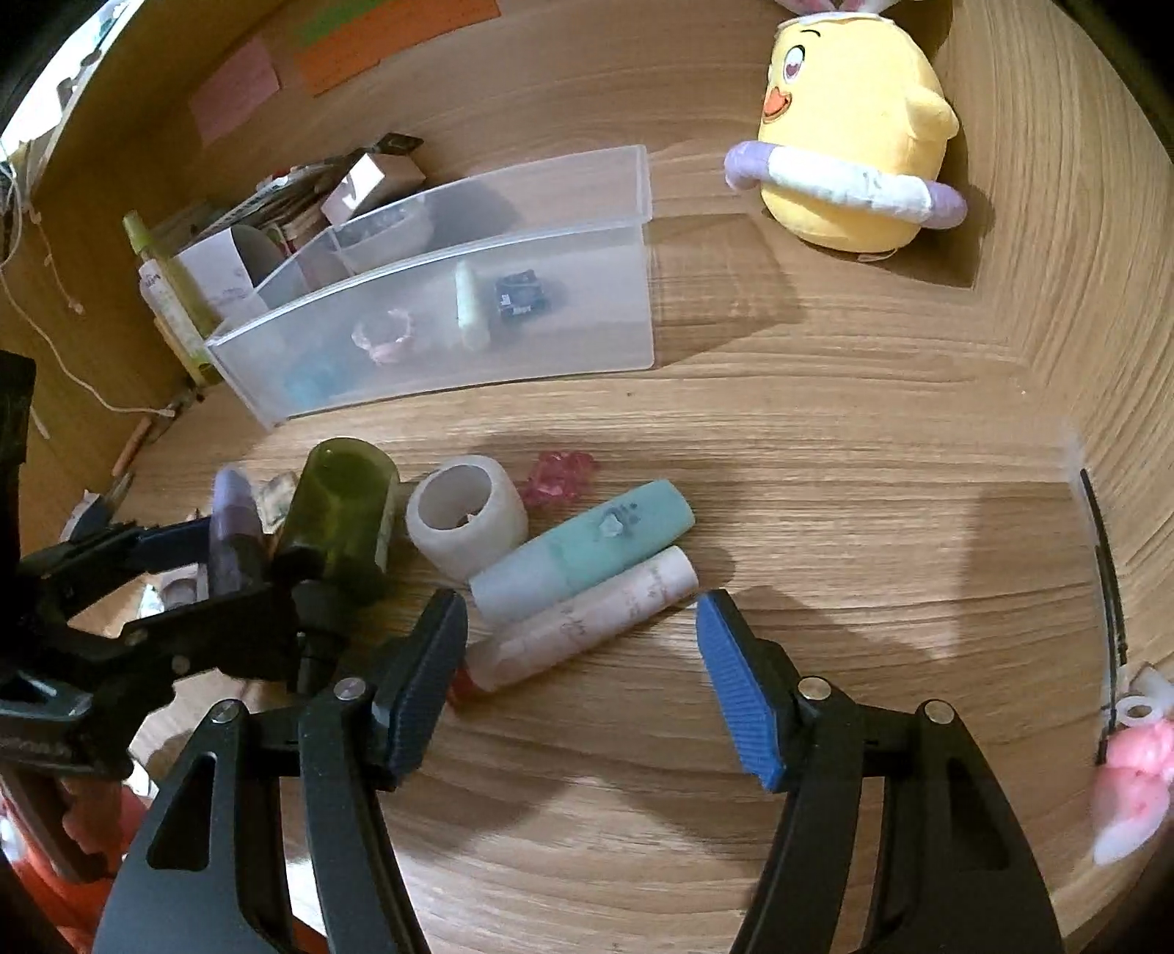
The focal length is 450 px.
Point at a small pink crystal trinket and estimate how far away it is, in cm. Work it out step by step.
Pixel: (562, 478)
Edge pixels: (524, 481), (592, 479)
Span in the image = √((592 − 524)² + (481 − 479)²) = 68 px
Actual span ≈ 2.6 cm
Depth = focal length × actual span ÷ span in the image = 450 × 2.6 ÷ 68 = 17.2 cm
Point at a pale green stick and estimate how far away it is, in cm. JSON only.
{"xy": [470, 309], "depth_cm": 17.9}
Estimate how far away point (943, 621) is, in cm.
10.0
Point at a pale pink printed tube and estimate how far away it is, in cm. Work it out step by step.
Pixel: (580, 624)
Edge pixels: (556, 604), (580, 652)
Span in the image = √((580 − 556)² + (652 − 604)²) = 54 px
Actual span ≈ 1.5 cm
Depth = focal length × actual span ÷ span in the image = 450 × 1.5 ÷ 54 = 12.5 cm
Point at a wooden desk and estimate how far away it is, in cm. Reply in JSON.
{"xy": [808, 456], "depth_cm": 15.0}
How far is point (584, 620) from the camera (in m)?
0.12
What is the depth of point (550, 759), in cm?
10.8
